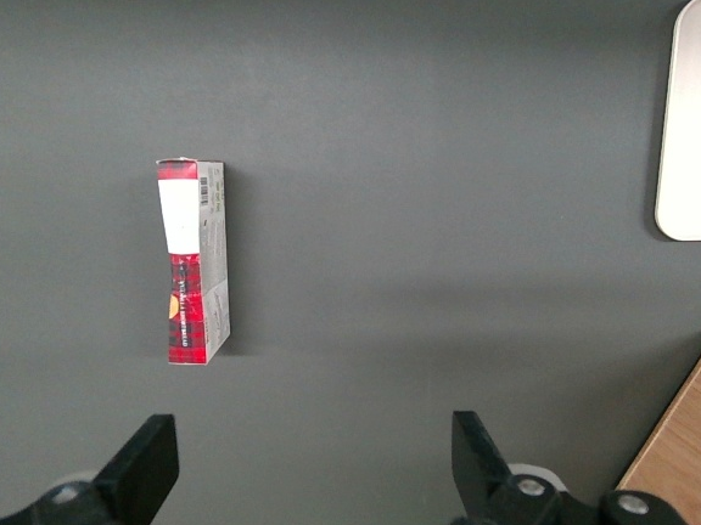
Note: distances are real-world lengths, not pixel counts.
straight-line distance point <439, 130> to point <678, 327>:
15 inches
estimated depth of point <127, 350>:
22 inches
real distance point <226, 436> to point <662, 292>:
22 inches
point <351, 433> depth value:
23 inches
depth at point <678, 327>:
23 inches
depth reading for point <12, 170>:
21 inches
